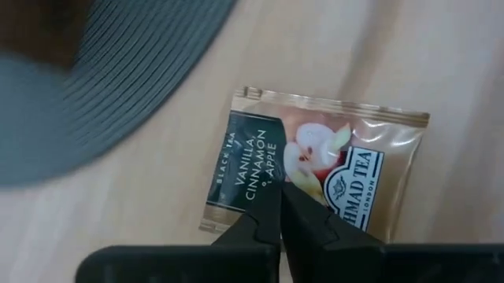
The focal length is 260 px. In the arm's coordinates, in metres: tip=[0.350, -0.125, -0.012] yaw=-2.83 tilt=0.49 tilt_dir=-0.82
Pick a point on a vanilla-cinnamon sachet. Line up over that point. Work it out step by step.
Vanilla-cinnamon sachet: pixel (315, 168)
Spot straight below the gripper: (277, 188)
Error right in the picture ≈ 0.016 m
Error up in the picture ≈ 0.008 m
Picture right, in the arm's axes = (cos(yaw), sin(yaw)) = (cos(-2.83), sin(-2.83)) = (-0.952, -0.307)
Picture up, in the arm's axes = (-sin(yaw), cos(yaw)) = (0.307, -0.952)
Move = error right × picture right + error up × picture up = 0.016 × (-0.952, -0.307) + 0.008 × (0.307, -0.952) = (-0.013, -0.013) m
New position = tip + move = (0.350, -0.125) + (-0.013, -0.013) = (0.337, -0.138) m
Length of the move = √((-0.013)² + (-0.013)²) = 0.018 m
Lined up to begin with (within 0.02 m)? 0.018 < 0.02, so yes
